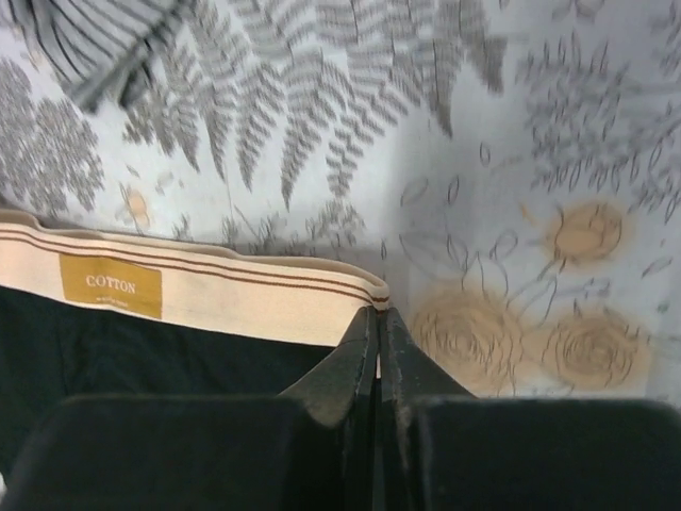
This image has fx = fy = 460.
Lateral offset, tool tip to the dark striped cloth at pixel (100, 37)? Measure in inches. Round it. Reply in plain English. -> The lateral move that lines the hand up with the dark striped cloth at pixel (100, 37) is 4 in to the left.
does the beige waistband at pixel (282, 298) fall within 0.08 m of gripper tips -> Yep
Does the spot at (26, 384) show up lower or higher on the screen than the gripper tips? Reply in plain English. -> The spot at (26, 384) is lower in the 2D image.
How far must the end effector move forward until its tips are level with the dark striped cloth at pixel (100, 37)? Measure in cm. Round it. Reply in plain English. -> Looking down the gripper's axis, the fingertips are behind the dark striped cloth at pixel (100, 37) by 8 cm.
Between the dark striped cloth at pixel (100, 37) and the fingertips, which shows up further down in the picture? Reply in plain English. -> In the picture, the fingertips appear further down.
